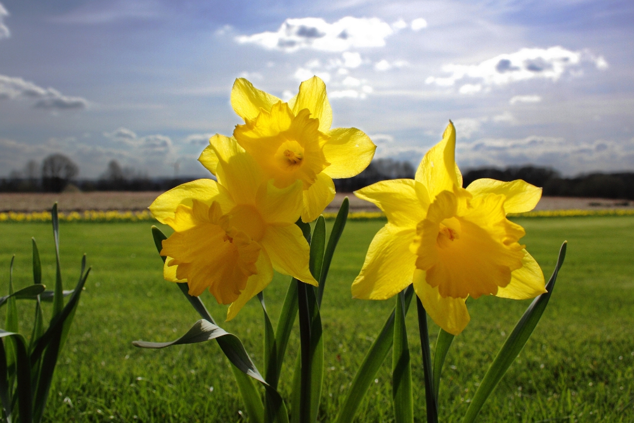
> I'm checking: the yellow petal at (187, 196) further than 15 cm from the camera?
Yes
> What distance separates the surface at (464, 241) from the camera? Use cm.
I'd say 26.3 cm.
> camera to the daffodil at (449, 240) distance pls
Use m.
Close to 0.263 m.
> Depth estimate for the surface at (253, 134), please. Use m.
The camera is 0.258 m from the surface at (253, 134).
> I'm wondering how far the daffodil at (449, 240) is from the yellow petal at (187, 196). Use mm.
The distance is about 131 mm.
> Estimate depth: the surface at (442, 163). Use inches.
It's roughly 10.1 in from the lens.
